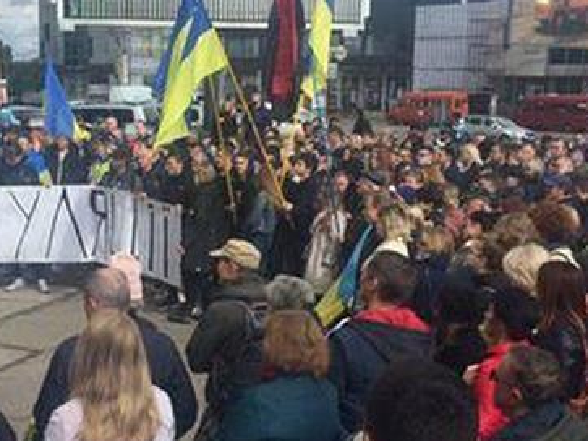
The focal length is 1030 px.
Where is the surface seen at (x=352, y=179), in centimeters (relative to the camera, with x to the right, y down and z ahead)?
(63, -44, 1139)

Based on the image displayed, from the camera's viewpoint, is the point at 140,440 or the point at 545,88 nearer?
the point at 140,440

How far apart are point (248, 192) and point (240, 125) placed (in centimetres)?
457

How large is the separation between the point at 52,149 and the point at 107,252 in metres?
1.86

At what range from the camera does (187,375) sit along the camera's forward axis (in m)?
4.09

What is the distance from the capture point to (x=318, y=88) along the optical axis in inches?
562

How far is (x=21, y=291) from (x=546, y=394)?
9.63 m

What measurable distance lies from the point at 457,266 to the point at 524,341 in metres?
2.19

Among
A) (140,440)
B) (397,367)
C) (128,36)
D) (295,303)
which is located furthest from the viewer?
(128,36)

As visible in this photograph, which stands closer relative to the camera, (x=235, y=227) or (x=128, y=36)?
(x=235, y=227)

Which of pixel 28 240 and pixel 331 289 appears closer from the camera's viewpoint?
pixel 331 289

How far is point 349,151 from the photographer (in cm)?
1453

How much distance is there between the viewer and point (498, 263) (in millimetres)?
6487

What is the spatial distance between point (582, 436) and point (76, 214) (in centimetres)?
942

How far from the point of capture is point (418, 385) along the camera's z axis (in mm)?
2027

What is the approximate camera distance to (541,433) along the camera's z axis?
3282 mm

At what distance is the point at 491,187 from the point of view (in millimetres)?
11258

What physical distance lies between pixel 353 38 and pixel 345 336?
7794 cm

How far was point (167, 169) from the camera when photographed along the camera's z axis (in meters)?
11.3

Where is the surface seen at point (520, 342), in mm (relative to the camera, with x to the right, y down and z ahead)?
(925, 505, 4296)

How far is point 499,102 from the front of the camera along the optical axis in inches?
2467

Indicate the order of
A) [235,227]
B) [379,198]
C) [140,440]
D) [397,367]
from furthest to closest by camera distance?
[235,227] > [379,198] > [140,440] > [397,367]

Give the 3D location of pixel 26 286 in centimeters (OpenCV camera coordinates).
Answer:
(-327, 80, 1235)
